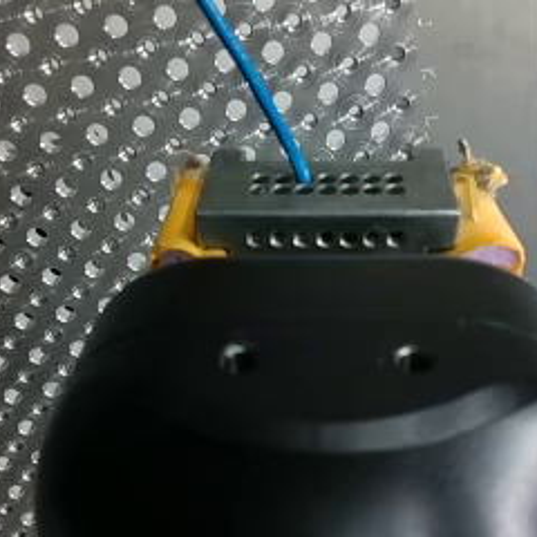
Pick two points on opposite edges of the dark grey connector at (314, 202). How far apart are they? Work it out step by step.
Actual size ≈ 4.7 cm
Opposite edges: (198, 202), (457, 202)
Size in pixels = 457 - 198 = 259 px
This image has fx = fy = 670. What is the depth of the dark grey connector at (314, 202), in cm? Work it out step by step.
Distance = focal length · actual size / size in pixels = 670 · 4.7 / 259 = 12.2 cm
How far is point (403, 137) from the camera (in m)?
0.297
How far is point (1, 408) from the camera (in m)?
0.346
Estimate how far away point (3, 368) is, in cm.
33.5
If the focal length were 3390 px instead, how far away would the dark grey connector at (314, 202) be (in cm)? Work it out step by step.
Distance = focal length · actual size / size in pixels = 3390 · 4.7 / 259 = 61.5 cm
